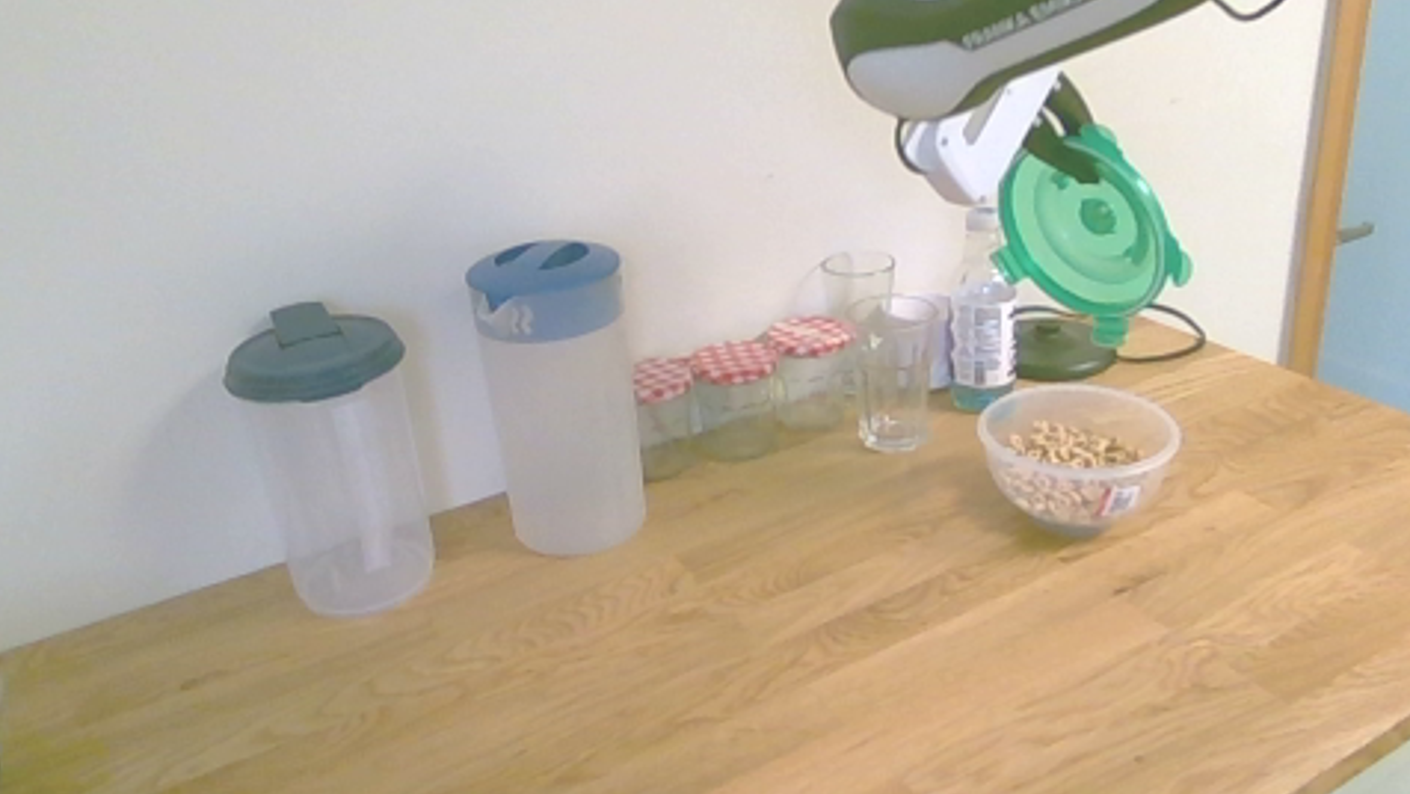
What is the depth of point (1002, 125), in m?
0.82
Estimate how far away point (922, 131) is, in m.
0.80
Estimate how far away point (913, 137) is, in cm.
80.2
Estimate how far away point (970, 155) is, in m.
0.81
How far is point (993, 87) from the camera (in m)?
0.63
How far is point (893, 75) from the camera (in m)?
0.64
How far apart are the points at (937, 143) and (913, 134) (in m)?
0.02
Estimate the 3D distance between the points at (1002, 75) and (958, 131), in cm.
19.5
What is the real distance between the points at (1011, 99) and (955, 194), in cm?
7.6
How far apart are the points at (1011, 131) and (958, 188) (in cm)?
5.8
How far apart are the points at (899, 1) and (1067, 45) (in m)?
0.10
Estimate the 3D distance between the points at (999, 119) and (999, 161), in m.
0.03
